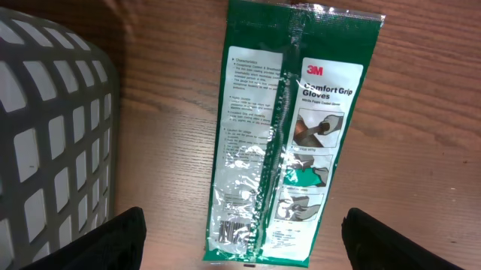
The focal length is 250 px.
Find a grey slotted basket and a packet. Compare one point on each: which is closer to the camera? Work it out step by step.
Grey slotted basket: pixel (58, 78), depth ≈ 13.5 cm
Packet: pixel (299, 46), depth ≈ 22.5 cm
Depths: 13.5 < 22.5
Closer: grey slotted basket
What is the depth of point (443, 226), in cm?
31.0
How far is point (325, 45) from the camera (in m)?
0.225
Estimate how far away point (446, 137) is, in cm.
26.6
